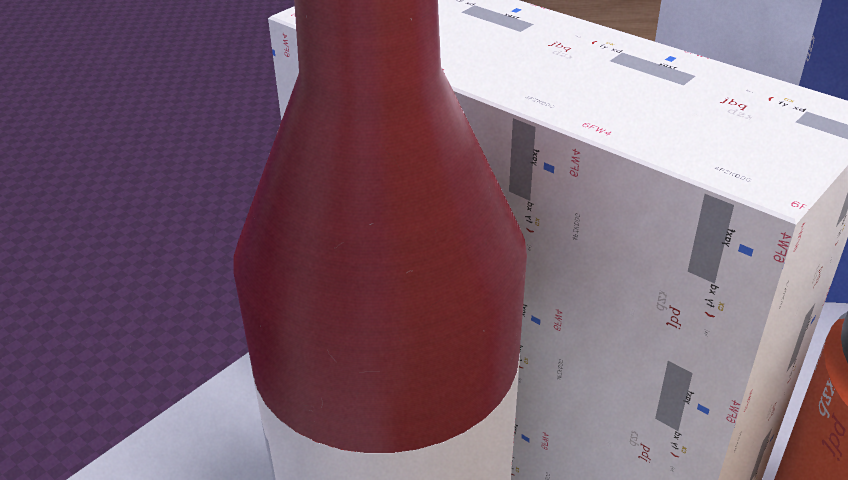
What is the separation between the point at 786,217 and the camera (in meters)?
0.199

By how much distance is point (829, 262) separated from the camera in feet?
0.829

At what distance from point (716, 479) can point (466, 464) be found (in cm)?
7.6

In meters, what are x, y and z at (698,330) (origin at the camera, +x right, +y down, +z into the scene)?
(0.072, 0.024, 0.231)

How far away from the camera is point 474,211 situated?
0.667ft

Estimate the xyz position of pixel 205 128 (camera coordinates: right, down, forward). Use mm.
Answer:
(-612, -312, 2469)

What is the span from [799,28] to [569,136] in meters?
0.484

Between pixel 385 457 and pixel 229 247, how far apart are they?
187.0cm

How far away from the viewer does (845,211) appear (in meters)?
0.240

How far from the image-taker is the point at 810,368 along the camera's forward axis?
447 millimetres

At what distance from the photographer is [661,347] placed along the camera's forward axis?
0.243 metres

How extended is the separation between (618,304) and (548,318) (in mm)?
29

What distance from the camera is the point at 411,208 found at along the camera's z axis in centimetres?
19.3

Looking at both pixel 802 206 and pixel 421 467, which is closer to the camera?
pixel 802 206

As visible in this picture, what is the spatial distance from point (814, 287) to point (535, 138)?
0.091 metres

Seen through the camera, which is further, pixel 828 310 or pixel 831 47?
pixel 828 310

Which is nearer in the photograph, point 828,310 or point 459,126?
point 459,126

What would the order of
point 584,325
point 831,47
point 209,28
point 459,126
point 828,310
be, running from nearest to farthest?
point 459,126 < point 584,325 < point 831,47 < point 828,310 < point 209,28

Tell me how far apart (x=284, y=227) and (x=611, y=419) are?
12.9cm

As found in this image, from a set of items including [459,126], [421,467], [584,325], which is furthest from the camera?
[584,325]

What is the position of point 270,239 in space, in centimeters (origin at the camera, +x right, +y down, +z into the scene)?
(-3.6, 0.0, 20.5)

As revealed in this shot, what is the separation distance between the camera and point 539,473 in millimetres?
313

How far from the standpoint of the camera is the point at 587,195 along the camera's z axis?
23.4cm
